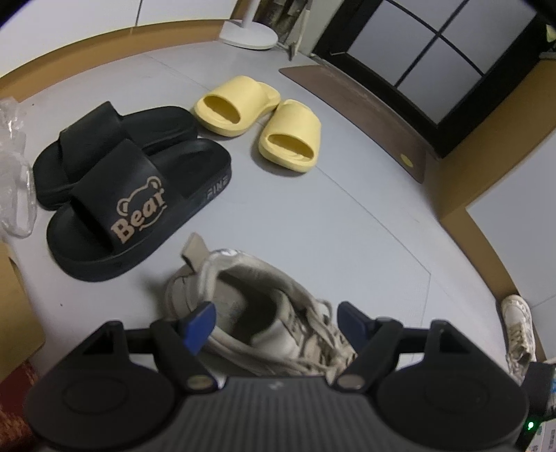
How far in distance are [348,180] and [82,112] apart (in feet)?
1.799

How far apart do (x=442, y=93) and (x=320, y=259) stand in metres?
0.946

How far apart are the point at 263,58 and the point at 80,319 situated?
2.869ft

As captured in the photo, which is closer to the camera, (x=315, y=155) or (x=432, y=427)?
(x=432, y=427)

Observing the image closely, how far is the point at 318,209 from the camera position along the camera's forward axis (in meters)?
0.425

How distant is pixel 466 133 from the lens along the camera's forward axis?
763 millimetres

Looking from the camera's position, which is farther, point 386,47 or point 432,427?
point 386,47

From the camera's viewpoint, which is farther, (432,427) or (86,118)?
(86,118)

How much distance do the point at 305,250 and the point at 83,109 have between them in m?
0.479

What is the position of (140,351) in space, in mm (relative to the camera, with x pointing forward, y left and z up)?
(82, 51, -40)

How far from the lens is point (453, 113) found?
749mm

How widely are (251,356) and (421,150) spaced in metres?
1.008

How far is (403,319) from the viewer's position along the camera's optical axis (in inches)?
15.28

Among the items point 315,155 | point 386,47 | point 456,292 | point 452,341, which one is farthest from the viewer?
point 386,47

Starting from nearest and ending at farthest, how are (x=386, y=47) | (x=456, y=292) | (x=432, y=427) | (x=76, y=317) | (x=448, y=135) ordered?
(x=432, y=427), (x=76, y=317), (x=456, y=292), (x=386, y=47), (x=448, y=135)

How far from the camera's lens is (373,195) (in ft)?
1.707

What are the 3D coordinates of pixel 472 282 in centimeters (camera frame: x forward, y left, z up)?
(57.1, -56.0, -10.6)

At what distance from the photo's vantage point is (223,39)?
65.5 centimetres

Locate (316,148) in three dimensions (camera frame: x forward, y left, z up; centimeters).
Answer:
(43.9, -7.2, 17.4)

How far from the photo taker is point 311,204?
0.424m

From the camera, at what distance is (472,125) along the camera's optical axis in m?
0.726

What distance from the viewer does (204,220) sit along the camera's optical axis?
326mm

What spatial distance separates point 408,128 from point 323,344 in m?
1.033
